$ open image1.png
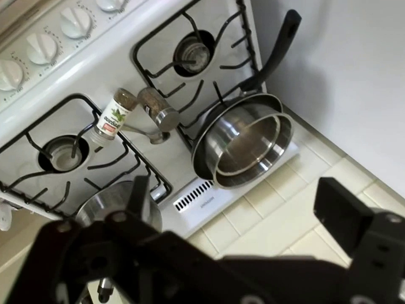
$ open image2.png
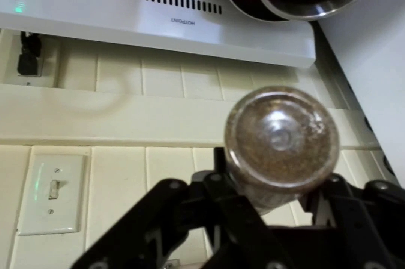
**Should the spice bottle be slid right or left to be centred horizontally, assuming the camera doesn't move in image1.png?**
right

